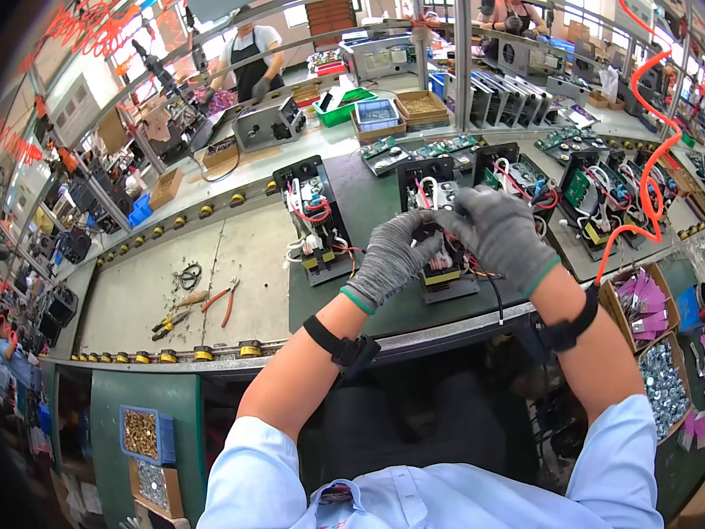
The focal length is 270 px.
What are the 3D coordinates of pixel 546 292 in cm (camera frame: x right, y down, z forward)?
(20.6, 3.0, 23.4)

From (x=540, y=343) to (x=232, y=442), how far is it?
0.383m

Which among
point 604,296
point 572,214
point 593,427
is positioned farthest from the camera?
point 572,214

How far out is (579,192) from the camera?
447 millimetres

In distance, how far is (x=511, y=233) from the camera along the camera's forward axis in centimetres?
25.8

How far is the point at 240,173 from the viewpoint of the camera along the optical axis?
0.925m

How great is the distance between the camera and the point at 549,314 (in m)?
0.235

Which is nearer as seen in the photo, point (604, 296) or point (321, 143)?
point (604, 296)

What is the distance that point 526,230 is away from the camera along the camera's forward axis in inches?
10.21

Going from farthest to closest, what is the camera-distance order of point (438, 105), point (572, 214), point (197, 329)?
point (438, 105) → point (197, 329) → point (572, 214)

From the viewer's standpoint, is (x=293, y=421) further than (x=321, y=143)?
No

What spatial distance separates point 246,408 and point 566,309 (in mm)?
393

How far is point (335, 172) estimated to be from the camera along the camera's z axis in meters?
0.764

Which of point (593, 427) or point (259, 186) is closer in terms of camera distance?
point (593, 427)

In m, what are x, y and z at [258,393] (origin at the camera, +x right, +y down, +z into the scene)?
(-0.116, 0.153, 0.285)

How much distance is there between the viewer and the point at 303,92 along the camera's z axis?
1.441m

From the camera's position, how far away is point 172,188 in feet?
3.363

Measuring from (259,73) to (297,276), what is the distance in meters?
1.490

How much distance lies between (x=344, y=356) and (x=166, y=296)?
778 millimetres

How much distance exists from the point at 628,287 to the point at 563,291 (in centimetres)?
37.9

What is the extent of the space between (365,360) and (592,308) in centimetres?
30.9

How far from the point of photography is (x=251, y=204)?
89.0 centimetres

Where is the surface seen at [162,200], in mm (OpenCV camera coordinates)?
(-924, -304, 1038)
